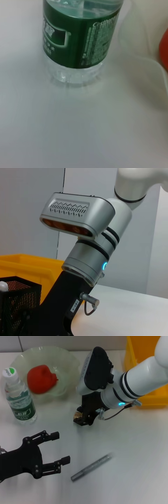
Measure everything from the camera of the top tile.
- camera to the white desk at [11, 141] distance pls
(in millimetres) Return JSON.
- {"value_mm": 213}
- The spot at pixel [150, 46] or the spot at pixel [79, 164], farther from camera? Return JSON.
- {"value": "spot at pixel [150, 46]"}
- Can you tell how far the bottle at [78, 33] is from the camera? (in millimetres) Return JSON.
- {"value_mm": 196}
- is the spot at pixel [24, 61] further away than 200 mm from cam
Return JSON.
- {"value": true}
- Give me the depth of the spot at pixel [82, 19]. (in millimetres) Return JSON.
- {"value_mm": 187}
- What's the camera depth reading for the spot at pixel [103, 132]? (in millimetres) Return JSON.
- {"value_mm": 229}
